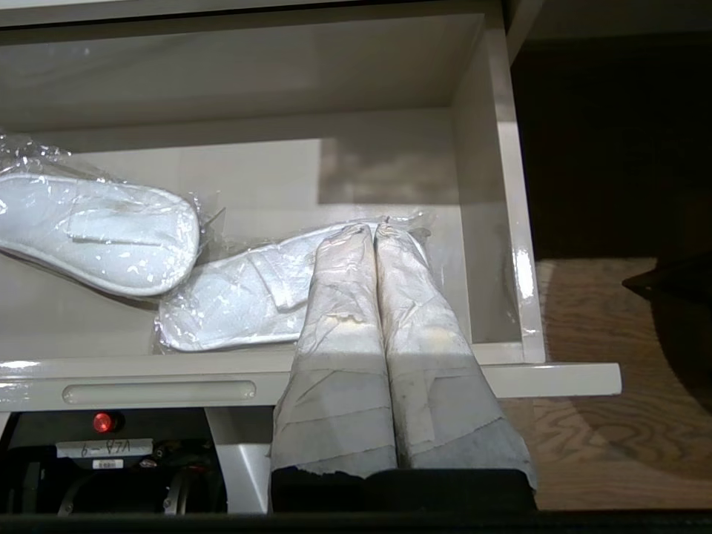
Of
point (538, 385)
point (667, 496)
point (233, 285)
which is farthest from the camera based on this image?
point (667, 496)

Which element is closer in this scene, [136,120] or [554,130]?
[136,120]

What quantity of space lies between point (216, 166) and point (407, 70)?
0.760 feet

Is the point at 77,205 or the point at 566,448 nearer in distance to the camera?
the point at 77,205

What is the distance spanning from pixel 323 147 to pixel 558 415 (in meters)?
0.640

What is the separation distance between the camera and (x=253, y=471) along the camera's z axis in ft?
1.957

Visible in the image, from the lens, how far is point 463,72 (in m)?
0.472

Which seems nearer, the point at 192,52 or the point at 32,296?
the point at 192,52

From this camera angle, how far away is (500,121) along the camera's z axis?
37.9 cm

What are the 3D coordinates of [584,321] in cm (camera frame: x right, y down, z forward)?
(41.4, 9.9, 88.7)

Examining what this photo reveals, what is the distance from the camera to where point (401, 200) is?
526 millimetres

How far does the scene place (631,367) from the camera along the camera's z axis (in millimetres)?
879

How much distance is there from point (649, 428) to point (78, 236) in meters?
0.933

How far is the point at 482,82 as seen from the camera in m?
0.412

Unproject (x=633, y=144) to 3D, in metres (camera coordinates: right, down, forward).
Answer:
(0.539, -0.237, 0.954)

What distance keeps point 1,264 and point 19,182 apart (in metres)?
0.096

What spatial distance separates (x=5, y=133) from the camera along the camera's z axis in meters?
0.516

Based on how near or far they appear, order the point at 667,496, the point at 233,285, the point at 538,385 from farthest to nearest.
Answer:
the point at 667,496
the point at 233,285
the point at 538,385

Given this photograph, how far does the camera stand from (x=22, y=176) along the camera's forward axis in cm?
49.7

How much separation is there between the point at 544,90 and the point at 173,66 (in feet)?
2.600

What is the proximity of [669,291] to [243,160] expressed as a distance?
0.794 metres

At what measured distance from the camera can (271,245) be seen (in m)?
0.498

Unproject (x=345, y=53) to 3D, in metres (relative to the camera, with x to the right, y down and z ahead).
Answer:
(-0.009, -0.191, 0.428)
